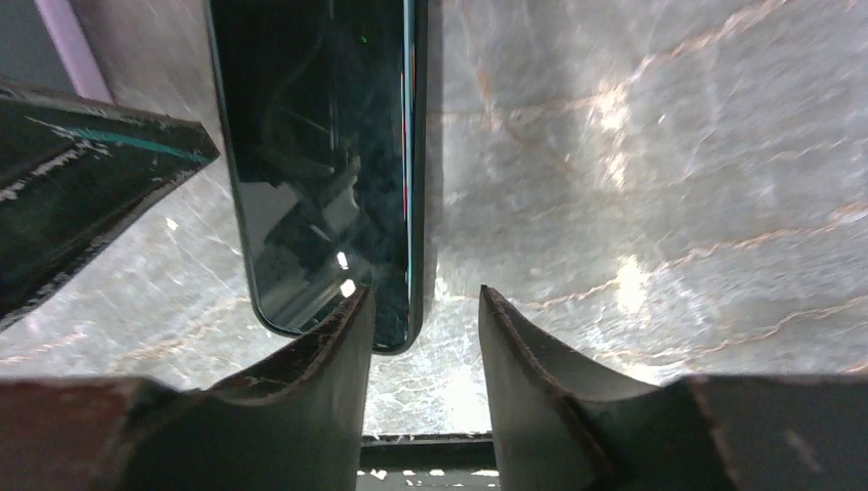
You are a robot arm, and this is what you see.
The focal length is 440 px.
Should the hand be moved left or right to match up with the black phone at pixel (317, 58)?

Easy: left.

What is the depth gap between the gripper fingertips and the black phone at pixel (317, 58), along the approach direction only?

That'd be 6.4 cm.

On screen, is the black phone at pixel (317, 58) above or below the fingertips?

In the shot, the black phone at pixel (317, 58) is above the fingertips.

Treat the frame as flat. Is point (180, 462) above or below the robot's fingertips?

Point (180, 462) appears below the robot's fingertips in the frame.

